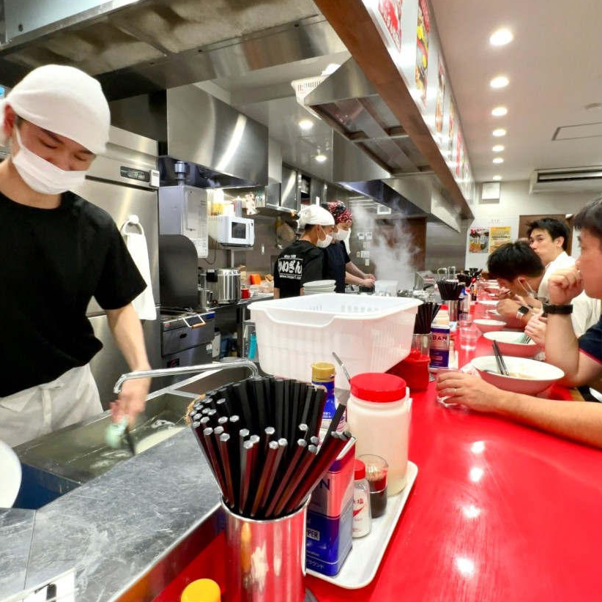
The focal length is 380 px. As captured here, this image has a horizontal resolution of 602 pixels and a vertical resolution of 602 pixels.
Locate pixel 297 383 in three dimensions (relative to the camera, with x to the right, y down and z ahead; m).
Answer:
(0.00, 0.12, 0.54)

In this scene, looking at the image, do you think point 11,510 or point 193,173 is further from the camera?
point 193,173

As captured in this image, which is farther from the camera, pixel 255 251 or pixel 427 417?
pixel 255 251

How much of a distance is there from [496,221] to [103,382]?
8424mm

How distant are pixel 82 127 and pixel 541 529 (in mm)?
1566

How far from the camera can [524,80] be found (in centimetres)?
331

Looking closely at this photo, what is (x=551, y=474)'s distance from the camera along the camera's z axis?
3.04 ft

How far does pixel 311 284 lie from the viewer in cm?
307

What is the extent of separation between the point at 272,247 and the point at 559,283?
14.5 feet

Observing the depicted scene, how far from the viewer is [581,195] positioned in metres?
7.60

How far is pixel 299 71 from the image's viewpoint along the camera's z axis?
351 cm

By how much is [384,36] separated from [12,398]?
5.78 ft

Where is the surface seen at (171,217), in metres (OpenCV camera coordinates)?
(-1.20, -0.78, 3.52)

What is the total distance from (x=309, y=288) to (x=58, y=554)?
8.63ft

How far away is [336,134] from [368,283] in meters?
1.92

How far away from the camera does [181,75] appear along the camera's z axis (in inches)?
105

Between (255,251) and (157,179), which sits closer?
(157,179)

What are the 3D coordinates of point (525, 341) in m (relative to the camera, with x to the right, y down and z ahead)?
(1.27, 0.23, 2.12)

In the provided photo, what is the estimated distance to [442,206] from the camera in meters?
5.57

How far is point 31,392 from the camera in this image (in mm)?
1303

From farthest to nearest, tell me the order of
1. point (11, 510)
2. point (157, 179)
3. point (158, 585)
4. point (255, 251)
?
point (255, 251) → point (157, 179) → point (11, 510) → point (158, 585)

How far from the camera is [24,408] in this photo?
1296mm

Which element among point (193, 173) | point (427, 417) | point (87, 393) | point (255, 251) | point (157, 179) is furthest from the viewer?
point (255, 251)
